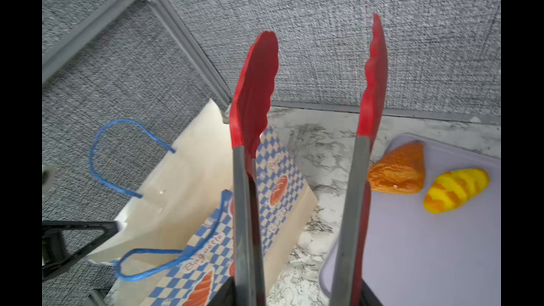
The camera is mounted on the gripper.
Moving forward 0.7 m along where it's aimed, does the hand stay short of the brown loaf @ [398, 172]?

No.

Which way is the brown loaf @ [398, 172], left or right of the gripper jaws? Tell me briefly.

In this image, the brown loaf @ [398, 172] sits on the gripper's right.

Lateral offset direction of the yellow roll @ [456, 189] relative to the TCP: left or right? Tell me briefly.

The yellow roll @ [456, 189] lies to the gripper's right.

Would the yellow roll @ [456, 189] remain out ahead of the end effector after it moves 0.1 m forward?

Yes.

